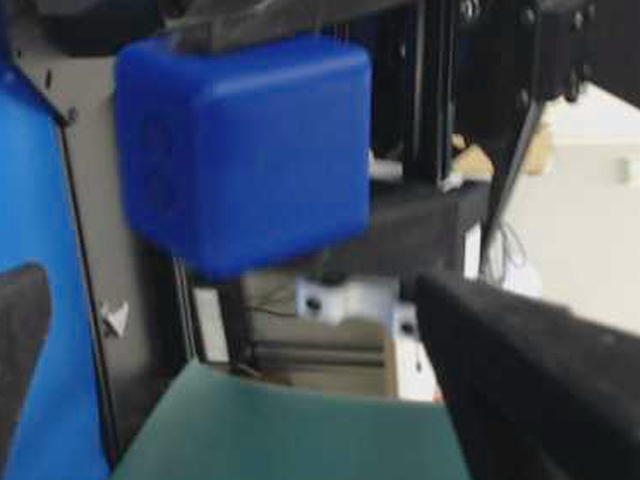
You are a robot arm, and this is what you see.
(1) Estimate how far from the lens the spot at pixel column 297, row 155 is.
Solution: It's 217 millimetres away.
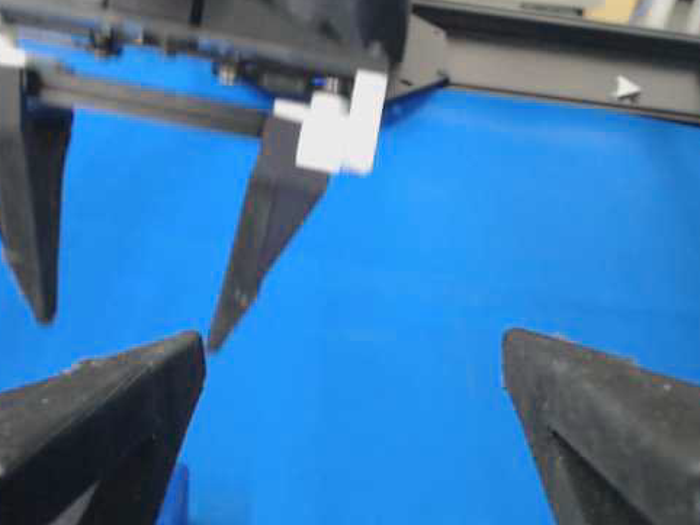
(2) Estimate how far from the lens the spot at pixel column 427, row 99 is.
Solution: It's 759 millimetres away.
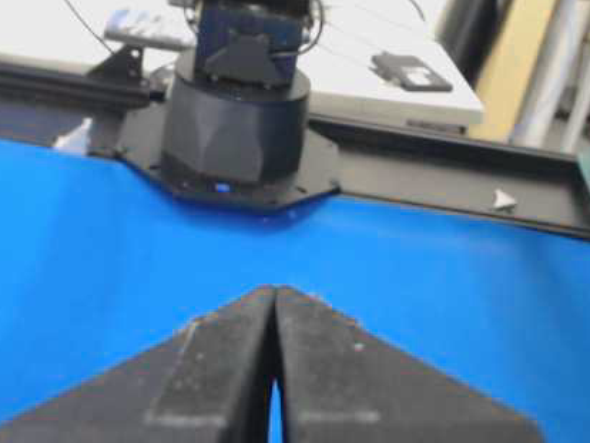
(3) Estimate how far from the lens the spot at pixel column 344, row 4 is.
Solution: It's 1454 millimetres away.
